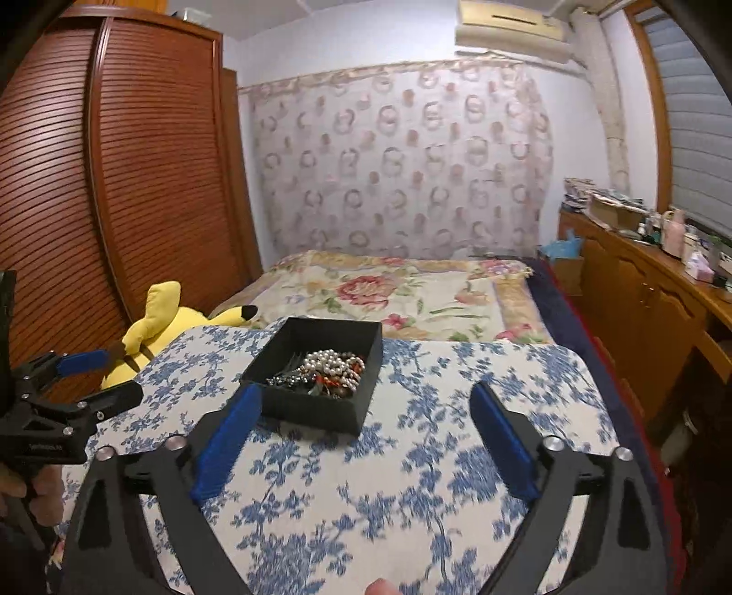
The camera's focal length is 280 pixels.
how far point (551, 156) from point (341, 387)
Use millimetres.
2219 millimetres
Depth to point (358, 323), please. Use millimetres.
346 millimetres
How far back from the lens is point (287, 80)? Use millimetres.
1636 millimetres
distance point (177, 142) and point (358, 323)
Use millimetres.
1131 millimetres
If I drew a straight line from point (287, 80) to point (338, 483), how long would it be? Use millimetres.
2497 millimetres
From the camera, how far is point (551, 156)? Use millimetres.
1513 millimetres
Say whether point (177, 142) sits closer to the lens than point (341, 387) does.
Nope
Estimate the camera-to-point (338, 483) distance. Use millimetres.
218 millimetres
